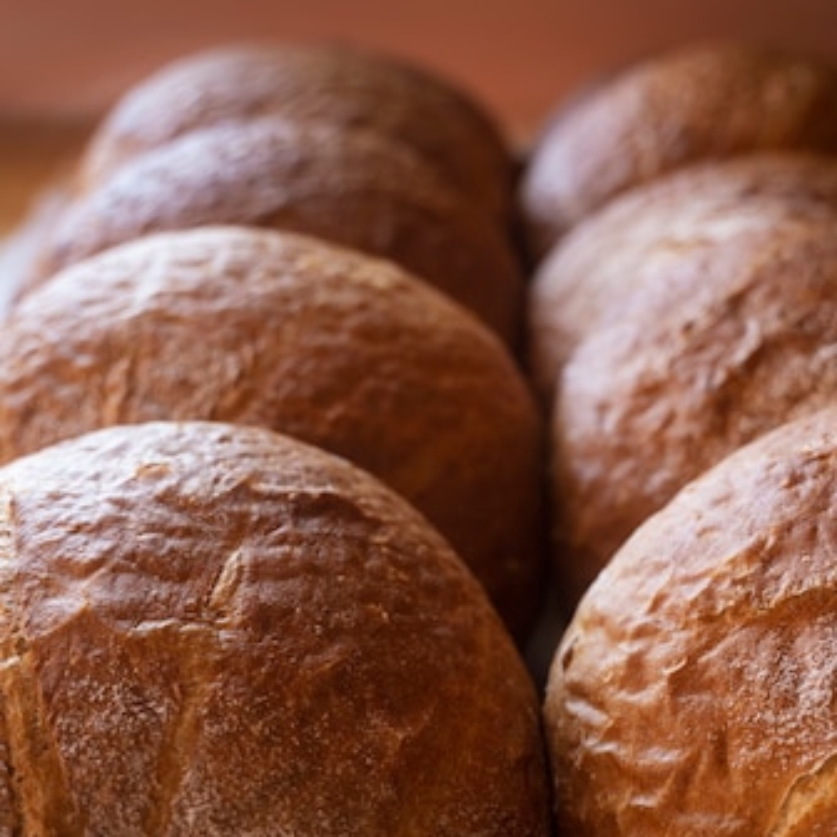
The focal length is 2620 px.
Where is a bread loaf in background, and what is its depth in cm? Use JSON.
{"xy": [302, 200], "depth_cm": 124.9}
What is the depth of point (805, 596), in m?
0.926
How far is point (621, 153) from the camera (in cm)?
143.4
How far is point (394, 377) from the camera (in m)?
1.104
